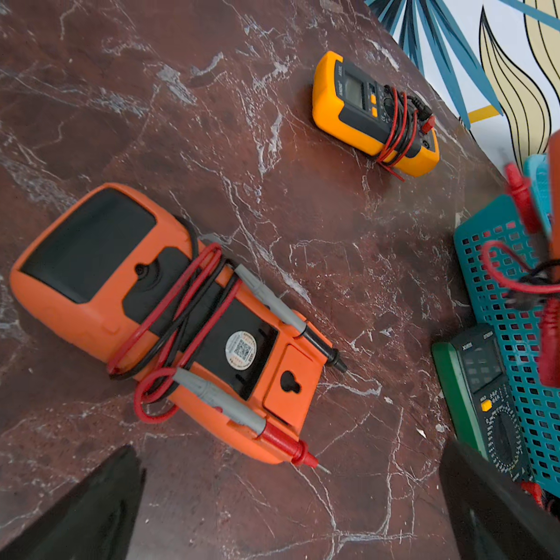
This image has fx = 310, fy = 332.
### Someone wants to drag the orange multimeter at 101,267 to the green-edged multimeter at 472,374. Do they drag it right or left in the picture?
Right

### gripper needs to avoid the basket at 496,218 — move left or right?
Left

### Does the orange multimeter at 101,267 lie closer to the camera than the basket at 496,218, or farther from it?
Closer

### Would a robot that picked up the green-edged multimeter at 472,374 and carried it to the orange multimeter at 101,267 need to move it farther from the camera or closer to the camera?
Closer

